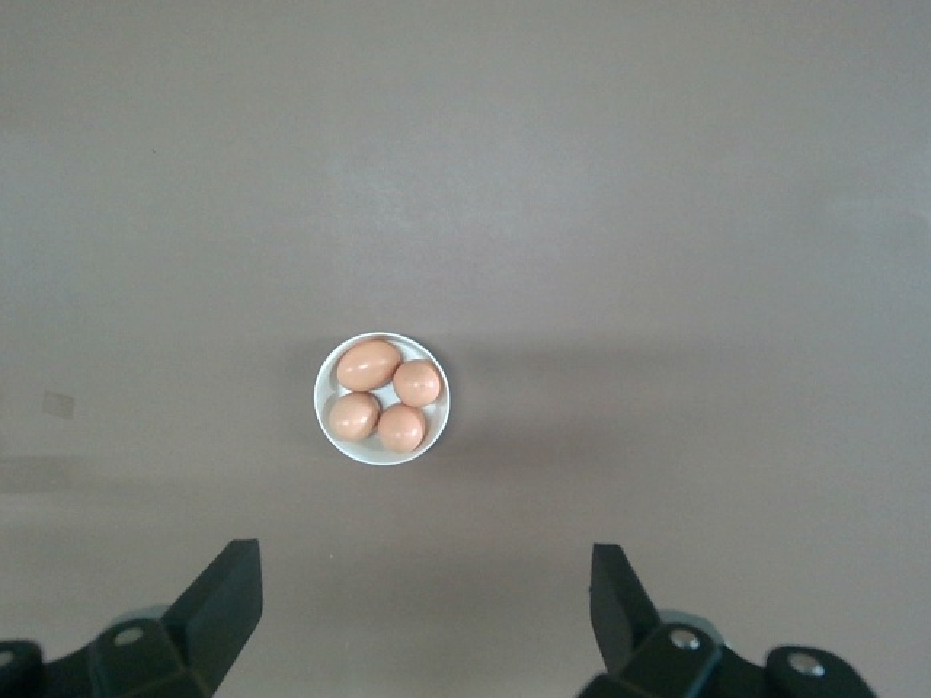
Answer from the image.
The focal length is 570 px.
If the orange-brown egg @ [354, 413] were used as a stand-in for the size of the bowl @ [367, 451], would that underestimate or overestimate the size of the bowl @ [367, 451]?
underestimate
If someone subtracted the length of the orange-brown egg @ [354, 413] from the length of the bowl @ [367, 451] and got a negative number, did they make an error?
yes
